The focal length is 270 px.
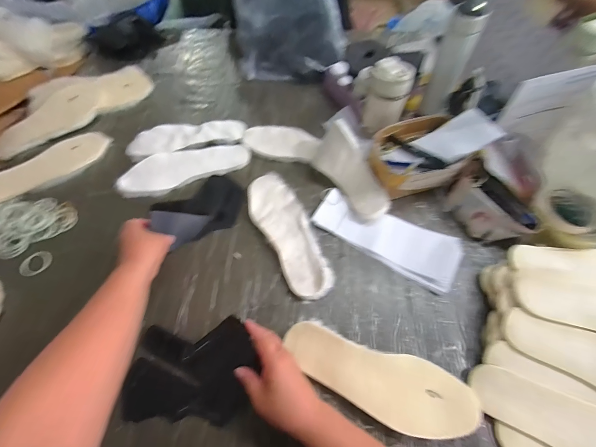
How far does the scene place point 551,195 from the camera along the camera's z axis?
0.477 metres

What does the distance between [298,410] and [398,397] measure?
0.153 meters

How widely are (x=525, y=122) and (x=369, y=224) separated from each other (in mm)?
353

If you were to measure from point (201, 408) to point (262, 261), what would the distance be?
0.769 ft

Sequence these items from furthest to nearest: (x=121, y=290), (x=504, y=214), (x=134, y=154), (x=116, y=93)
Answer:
(x=116, y=93) → (x=134, y=154) → (x=504, y=214) → (x=121, y=290)

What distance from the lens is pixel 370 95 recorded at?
0.606 meters

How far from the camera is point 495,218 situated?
47.7 centimetres

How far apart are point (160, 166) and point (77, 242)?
21.5 cm

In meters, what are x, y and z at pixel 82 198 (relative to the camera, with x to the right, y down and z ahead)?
(-0.448, -0.052, 0.564)

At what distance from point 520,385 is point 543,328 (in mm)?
85

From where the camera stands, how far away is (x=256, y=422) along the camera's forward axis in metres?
0.363

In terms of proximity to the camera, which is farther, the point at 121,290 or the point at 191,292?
the point at 191,292

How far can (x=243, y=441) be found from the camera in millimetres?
355

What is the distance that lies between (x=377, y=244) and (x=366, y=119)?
1.031ft

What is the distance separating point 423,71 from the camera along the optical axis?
2.084 feet

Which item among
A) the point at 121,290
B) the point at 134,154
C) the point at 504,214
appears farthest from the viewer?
the point at 134,154

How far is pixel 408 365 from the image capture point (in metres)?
0.390

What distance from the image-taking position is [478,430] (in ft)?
1.172

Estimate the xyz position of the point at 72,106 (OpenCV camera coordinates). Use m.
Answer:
(-0.539, -0.279, 0.650)

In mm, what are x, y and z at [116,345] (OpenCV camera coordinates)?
(-216, 145, 323)

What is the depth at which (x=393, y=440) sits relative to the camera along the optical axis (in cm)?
36.0

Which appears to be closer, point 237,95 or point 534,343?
point 534,343
